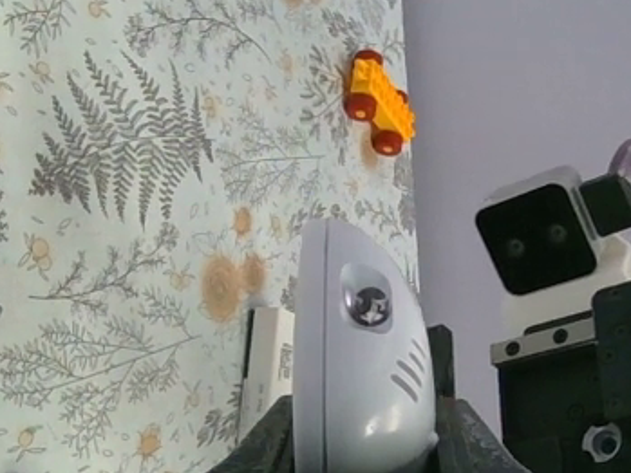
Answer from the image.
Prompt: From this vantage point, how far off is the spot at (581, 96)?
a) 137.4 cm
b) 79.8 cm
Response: b) 79.8 cm

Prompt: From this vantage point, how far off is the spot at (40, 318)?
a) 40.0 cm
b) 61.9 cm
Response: a) 40.0 cm

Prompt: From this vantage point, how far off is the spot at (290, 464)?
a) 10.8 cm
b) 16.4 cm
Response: a) 10.8 cm

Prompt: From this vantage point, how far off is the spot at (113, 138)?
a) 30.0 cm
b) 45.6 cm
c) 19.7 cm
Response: b) 45.6 cm

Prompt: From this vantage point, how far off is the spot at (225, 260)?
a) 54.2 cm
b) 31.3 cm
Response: a) 54.2 cm

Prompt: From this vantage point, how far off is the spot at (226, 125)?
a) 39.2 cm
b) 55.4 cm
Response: b) 55.4 cm

